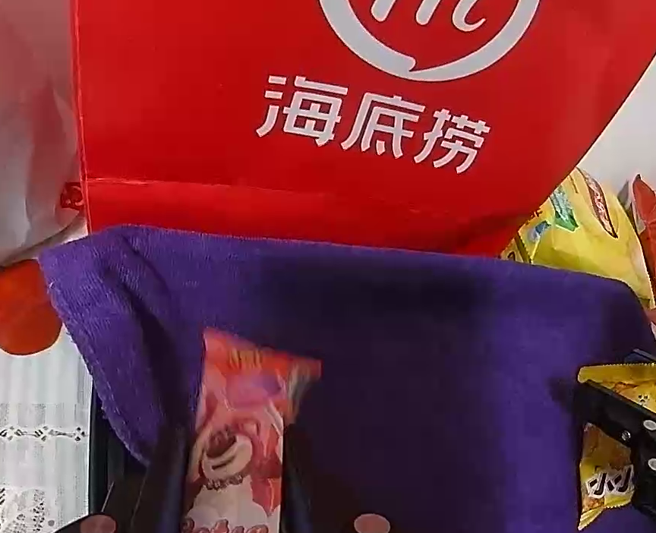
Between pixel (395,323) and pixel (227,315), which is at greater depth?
Pixel (395,323) is further away.
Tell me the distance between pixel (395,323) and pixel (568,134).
My estimate is 12.5 centimeters.
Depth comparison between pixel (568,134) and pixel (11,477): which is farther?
Farther: pixel (568,134)
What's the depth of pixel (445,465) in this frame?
Looks like 18.6 centimeters.
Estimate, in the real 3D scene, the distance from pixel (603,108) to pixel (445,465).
roughly 17.8 centimeters
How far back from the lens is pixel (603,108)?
Maybe 18.3 centimeters.
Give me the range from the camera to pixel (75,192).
It's roughly 20.2 centimeters from the lens.
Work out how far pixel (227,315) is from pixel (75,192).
My estimate is 10.1 centimeters.
